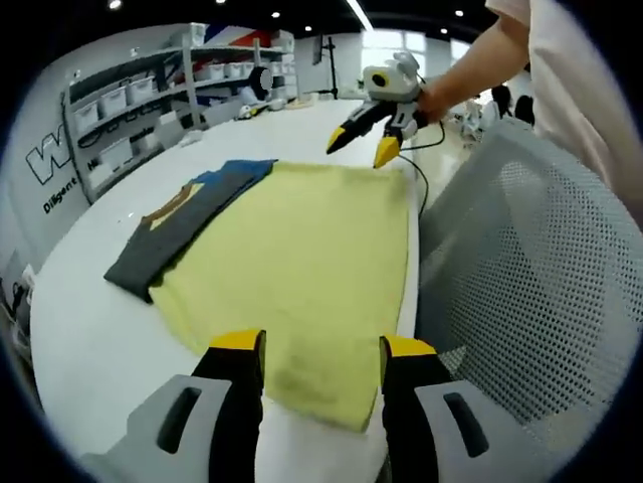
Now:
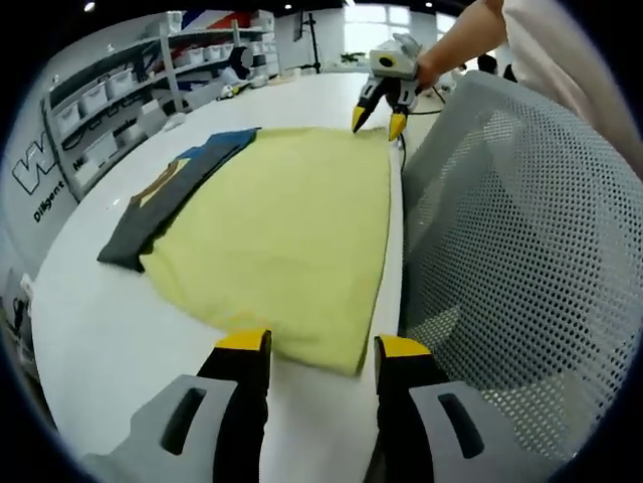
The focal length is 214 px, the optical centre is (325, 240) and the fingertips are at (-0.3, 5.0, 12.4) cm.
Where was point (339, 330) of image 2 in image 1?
[348, 381]
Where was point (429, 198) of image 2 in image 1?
[448, 249]
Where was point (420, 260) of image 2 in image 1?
[434, 312]
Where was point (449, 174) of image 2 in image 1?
[468, 224]
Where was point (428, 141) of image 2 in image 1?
[449, 191]
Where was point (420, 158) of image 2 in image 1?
[440, 208]
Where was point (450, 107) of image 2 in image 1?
[475, 158]
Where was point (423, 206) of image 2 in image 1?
[441, 257]
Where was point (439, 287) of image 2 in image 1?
[450, 332]
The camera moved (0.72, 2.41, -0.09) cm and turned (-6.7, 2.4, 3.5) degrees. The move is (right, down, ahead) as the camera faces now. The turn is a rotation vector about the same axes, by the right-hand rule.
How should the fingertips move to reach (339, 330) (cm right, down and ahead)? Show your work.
In image 1: (348, 381)
Lens distortion: too large to triangulate
Depth by eye ≈ 13.1 cm
Right of the camera ≈ 0.9 cm
Down from the camera ≈ 5.9 cm
Offset = (right, down, depth) - fingertips = (0.9, 5.9, 13.1) - (-0.3, 5.0, 12.4) = (1.2, 0.9, 0.7) cm
Between the fingers? maybe
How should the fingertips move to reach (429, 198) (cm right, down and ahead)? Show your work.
In image 1: (448, 249)
Lens distortion: too large to triangulate
Depth by eye ≈ 18.9 cm
Right of the camera ≈ 10.2 cm
Down from the camera ≈ -4.1 cm
Offset = (right, down, depth) - fingertips = (10.2, -4.1, 18.9) - (-0.3, 5.0, 12.4) = (10.5, -9.1, 6.5) cm
Between the fingers? no
